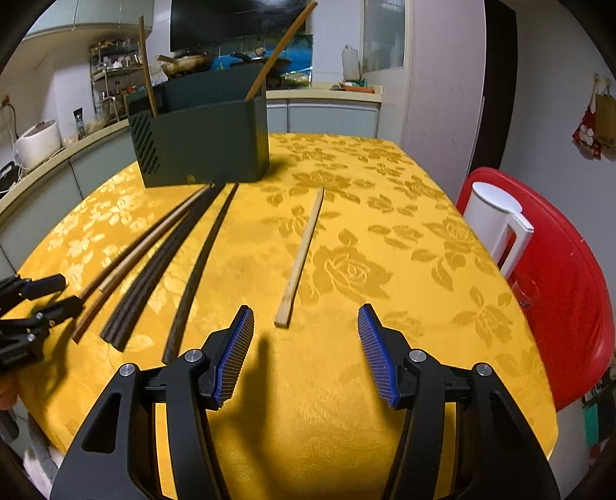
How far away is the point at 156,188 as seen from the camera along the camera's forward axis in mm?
313

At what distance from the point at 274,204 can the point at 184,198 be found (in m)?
0.127

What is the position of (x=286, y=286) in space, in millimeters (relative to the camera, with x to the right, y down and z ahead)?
(-14, 24, 168)

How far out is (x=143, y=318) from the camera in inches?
5.48

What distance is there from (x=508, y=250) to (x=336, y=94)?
83.5 centimetres

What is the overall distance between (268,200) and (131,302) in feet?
0.600

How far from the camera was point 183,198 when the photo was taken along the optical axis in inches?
10.97

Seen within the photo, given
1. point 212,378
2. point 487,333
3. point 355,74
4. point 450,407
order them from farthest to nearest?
point 355,74 > point 487,333 > point 450,407 > point 212,378

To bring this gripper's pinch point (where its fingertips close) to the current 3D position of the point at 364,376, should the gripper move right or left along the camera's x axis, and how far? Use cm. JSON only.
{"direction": "right", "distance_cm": 3.2}

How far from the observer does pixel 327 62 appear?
3.615ft

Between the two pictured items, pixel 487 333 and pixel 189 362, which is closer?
pixel 189 362

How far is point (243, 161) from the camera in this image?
0.286 m

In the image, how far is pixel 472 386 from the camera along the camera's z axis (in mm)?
57

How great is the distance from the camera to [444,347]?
0.415ft

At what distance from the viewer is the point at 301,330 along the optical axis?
0.141 meters

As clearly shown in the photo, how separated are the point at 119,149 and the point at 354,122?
109.6cm

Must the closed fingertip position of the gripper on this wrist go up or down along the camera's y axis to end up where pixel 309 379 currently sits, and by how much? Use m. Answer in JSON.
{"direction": "down", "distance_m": 0.033}

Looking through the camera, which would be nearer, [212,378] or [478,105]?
[212,378]

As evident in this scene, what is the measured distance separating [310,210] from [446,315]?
0.168 m

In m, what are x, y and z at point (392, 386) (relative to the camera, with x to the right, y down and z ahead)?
(0.029, 0.044, 0.065)

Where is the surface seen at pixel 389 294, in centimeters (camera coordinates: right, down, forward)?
(6.0, 3.0, 16.3)

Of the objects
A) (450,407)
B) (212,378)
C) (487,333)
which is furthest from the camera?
(487,333)

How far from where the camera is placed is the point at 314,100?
2.715 ft

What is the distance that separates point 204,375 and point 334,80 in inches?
62.76

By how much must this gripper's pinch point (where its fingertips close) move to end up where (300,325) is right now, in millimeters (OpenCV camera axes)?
(-4, 9, 15)

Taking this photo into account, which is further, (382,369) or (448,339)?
(448,339)

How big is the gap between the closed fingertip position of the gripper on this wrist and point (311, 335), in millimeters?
17
